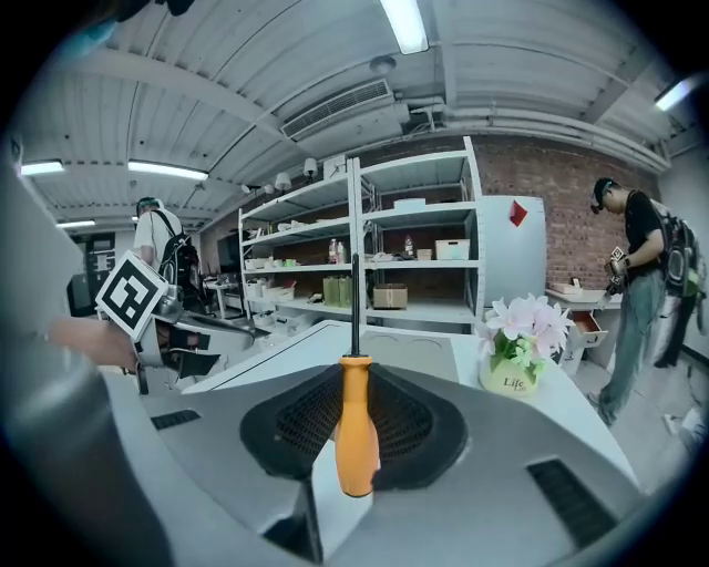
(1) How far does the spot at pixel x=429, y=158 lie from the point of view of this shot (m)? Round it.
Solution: Around 1.05 meters.
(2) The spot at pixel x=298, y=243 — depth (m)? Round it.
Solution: Roughly 2.49 meters.
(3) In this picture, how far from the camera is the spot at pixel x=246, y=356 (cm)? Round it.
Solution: Approximately 178 centimeters.
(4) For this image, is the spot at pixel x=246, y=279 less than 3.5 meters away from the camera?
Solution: Yes.
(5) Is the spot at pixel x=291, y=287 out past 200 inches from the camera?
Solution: No.
